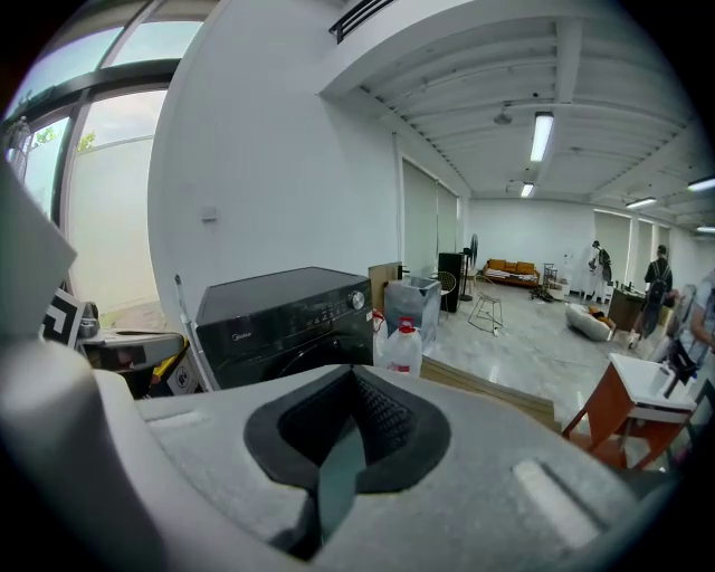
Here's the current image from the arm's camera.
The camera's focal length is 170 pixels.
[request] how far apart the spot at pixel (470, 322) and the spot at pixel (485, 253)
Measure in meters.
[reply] 3.66 metres
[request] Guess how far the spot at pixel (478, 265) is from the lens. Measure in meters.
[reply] 4.91 metres
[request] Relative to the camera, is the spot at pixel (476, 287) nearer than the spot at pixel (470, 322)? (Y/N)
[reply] N
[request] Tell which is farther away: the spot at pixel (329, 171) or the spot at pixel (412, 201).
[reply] the spot at pixel (412, 201)
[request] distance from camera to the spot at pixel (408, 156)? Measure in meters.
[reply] 2.13 metres
